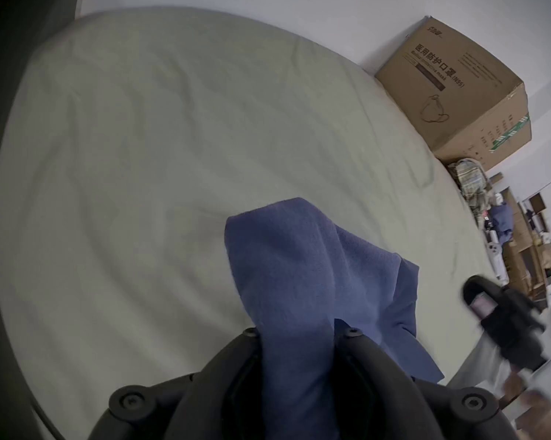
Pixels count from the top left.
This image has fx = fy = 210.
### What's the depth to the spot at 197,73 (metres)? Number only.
0.263

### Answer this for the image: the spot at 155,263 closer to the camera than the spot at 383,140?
yes

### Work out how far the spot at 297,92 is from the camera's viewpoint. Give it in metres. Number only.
0.346

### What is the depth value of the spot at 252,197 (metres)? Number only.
0.202

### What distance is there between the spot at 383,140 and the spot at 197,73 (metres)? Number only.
0.396

